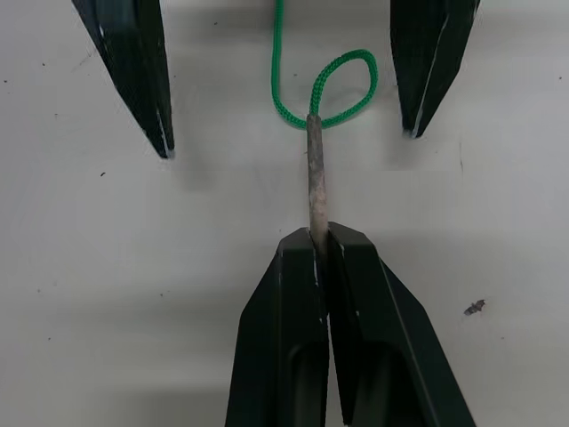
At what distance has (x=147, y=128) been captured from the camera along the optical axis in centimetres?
8.6

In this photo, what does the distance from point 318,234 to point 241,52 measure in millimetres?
71

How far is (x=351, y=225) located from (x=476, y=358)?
0.051 metres

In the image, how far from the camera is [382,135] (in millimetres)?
114

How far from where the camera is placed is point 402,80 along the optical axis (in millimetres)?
95

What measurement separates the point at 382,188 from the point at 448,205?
22mm

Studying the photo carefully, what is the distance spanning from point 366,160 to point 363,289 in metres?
0.056

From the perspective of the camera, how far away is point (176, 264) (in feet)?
0.334

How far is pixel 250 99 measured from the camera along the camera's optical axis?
0.117 m

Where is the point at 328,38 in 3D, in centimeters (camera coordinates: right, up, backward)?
(1.6, 6.1, -12.2)

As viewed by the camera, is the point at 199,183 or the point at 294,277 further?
the point at 199,183

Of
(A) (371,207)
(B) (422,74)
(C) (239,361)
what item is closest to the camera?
(C) (239,361)

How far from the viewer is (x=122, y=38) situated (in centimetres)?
7.5

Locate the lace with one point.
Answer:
(313, 178)

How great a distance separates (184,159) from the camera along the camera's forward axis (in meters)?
0.111

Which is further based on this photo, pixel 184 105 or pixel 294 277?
pixel 184 105

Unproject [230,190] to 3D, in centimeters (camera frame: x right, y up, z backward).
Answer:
(-1.7, 0.6, -10.8)

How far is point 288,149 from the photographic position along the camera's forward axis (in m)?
0.112
